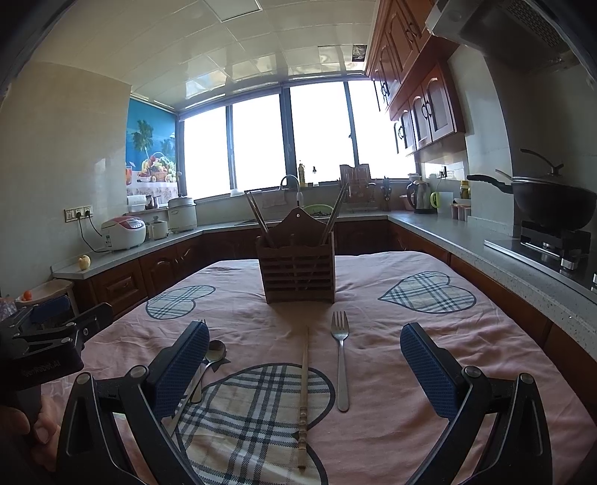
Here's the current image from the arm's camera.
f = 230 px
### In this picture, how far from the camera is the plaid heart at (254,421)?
~0.6 feet.

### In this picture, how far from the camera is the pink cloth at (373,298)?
~1.4 feet.

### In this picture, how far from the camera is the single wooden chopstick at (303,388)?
~0.7 feet.

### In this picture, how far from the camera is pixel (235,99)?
~6.7 feet.

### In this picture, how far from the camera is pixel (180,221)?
~5.7 feet.

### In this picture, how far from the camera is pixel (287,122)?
~6.8 feet.

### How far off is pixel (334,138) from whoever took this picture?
~6.8 feet.

